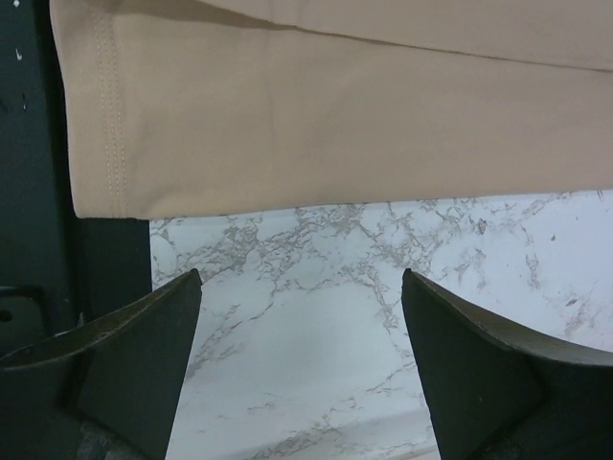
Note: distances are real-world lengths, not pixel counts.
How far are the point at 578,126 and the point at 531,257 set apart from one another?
0.346ft

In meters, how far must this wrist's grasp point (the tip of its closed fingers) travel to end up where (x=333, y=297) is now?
0.11

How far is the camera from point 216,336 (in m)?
0.23

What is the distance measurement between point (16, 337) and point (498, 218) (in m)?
0.31

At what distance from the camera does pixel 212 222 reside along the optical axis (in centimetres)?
20.8

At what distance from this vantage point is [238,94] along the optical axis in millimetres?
193

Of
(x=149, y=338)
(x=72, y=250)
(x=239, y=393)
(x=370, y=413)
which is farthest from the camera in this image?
(x=370, y=413)

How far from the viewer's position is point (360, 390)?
28.3 cm

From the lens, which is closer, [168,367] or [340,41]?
[168,367]

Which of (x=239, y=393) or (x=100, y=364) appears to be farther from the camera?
(x=239, y=393)

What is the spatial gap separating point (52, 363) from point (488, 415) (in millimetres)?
89

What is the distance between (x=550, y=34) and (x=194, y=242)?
0.847 feet

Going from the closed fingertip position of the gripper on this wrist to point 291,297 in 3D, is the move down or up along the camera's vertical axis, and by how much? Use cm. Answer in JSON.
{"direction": "down", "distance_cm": 2.2}

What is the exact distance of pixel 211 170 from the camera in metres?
0.20

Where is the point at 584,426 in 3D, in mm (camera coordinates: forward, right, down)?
(57, 43, 30)

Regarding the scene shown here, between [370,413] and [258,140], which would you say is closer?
[258,140]

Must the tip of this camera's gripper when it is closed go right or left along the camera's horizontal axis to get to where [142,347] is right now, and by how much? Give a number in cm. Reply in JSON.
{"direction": "left", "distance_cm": 4.1}

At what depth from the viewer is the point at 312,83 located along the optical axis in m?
0.20

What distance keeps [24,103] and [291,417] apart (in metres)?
0.24

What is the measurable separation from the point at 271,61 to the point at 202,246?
10.6cm

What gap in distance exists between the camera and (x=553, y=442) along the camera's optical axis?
6.4 cm

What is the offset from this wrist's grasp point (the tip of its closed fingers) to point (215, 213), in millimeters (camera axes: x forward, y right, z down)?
(54, -46, -30)

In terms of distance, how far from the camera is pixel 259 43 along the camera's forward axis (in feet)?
0.62

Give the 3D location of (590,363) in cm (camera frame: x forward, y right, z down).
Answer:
(6.1, 4.7, 2.2)

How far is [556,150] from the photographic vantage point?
0.891 ft

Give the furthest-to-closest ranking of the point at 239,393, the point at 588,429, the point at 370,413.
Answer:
1. the point at 370,413
2. the point at 239,393
3. the point at 588,429

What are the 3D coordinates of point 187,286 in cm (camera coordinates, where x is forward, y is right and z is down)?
(13.5, -4.2, 2.0)
